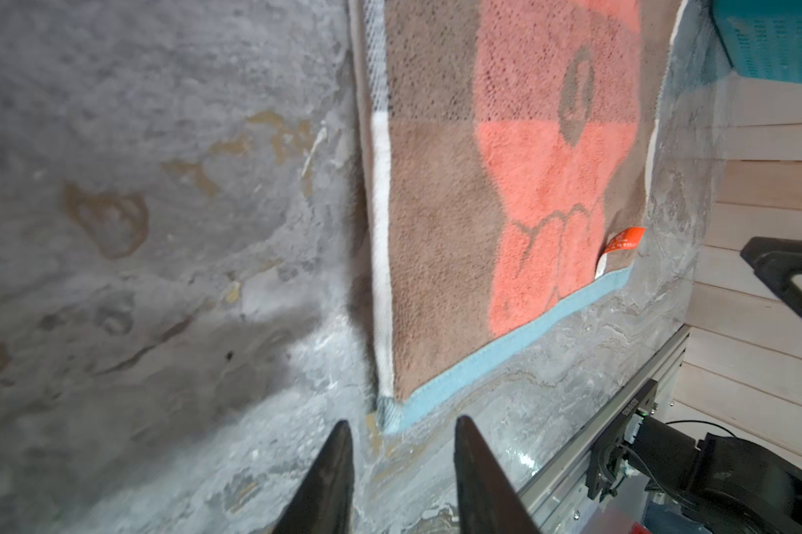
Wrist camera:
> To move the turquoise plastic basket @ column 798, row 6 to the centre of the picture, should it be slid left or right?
left
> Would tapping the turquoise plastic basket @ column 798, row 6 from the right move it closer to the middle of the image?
yes
